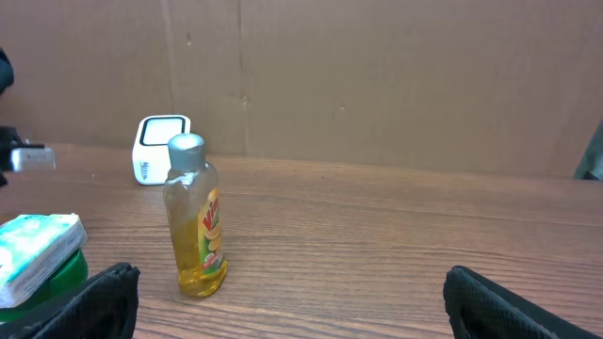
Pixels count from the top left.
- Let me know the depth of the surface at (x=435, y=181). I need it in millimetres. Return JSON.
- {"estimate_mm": 571}
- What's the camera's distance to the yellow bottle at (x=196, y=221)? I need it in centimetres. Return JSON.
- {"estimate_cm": 28.3}
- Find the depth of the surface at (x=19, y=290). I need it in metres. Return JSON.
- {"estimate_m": 0.199}
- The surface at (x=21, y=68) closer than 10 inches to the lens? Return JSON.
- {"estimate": false}
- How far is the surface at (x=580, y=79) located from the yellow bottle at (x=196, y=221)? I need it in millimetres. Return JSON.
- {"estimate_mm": 655}
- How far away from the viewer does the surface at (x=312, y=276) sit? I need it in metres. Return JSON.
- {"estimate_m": 0.345}
